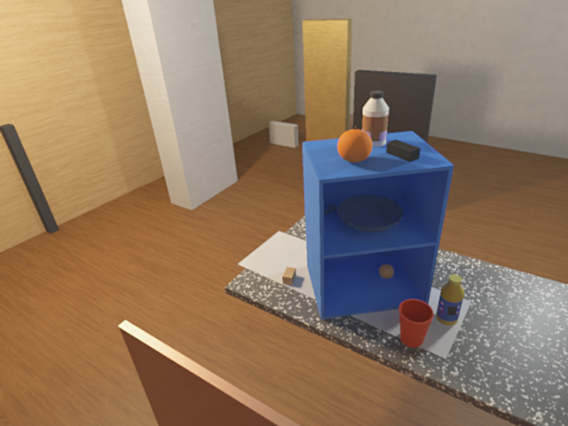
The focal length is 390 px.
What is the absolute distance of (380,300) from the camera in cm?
111.9

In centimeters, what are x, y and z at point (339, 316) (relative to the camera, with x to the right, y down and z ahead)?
(15.6, 29.1, 108.6)

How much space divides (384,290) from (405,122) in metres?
1.50

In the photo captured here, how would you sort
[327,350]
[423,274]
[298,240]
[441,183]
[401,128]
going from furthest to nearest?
[401,128]
[327,350]
[298,240]
[423,274]
[441,183]

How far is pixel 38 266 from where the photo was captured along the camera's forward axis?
2444 millimetres

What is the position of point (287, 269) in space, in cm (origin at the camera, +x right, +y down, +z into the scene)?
(1.0, 18.0, 123.0)

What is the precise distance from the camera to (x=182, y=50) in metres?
2.50

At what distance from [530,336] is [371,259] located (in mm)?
477

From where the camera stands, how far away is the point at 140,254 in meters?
2.49

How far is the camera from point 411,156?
901 mm

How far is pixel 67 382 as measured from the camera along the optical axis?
1701 millimetres

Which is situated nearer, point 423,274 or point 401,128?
point 423,274

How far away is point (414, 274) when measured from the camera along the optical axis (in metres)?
1.16

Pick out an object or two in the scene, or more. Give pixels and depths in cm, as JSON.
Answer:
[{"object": "bowl", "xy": [369, 212], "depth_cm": 112.3}, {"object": "bottle", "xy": [375, 119], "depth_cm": 96.3}, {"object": "cup", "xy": [414, 313], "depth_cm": 100.5}, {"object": "box", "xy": [403, 150], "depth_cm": 91.2}]

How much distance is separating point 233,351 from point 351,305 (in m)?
0.89

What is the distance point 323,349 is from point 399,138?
1.11 m

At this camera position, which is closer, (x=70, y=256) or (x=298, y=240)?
(x=298, y=240)

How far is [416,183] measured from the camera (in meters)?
1.07
